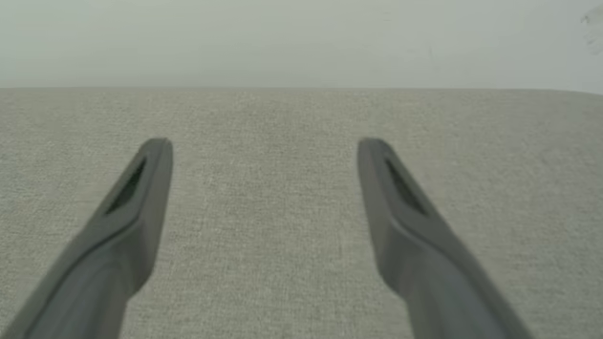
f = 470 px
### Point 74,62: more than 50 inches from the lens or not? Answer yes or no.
no

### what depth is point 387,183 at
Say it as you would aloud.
four inches

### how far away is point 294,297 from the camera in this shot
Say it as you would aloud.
ten inches

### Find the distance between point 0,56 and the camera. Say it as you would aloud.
twenty-six inches

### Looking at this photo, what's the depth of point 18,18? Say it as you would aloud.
twenty-four inches

